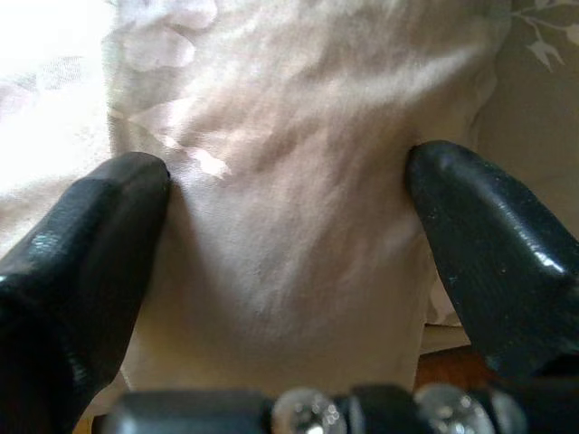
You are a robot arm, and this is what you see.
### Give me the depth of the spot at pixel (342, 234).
9.4 cm.

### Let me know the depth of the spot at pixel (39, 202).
9.0 cm.

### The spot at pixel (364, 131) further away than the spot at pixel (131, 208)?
Yes.

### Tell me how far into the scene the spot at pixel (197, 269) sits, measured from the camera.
8.7 cm.

